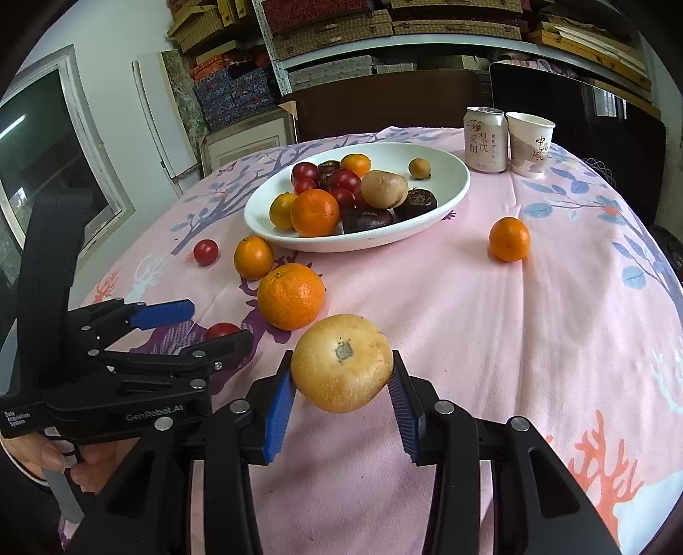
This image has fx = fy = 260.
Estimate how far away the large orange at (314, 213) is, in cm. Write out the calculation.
Physical size ≈ 4.3 cm
Edge pixels: (290, 213), (339, 213)
Apparent size = 339 - 290 = 49 px
Depth = focal length · physical size / apparent size = 260 · 4.3 / 49 = 22.8 cm
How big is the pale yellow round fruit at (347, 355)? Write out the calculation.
Physical size ≈ 4.1 cm
Edge pixels: (307, 397), (376, 327)
Apparent size = √((376 - 307)² + (397 - 327)²) = 98 px
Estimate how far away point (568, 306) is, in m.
0.136
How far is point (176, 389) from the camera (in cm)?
8.9
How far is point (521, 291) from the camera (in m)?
0.163
